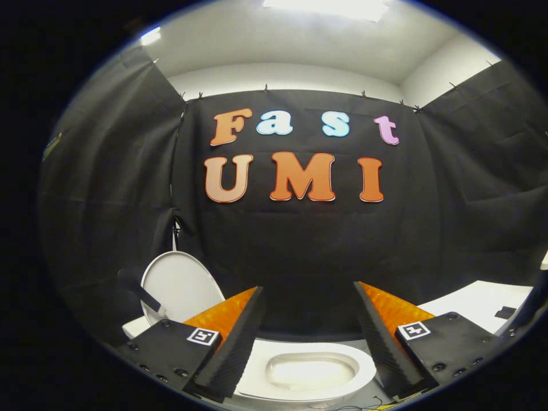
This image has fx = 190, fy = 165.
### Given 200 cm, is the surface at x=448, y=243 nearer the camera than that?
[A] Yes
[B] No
A

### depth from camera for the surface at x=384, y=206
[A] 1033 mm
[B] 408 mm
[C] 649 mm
A

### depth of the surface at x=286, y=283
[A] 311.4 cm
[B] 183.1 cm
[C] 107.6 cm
C

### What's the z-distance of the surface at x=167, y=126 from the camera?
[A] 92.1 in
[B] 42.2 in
B

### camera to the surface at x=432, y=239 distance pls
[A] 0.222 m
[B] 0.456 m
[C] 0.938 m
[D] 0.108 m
C

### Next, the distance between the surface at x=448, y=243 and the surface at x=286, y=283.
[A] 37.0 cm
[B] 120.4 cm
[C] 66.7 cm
B

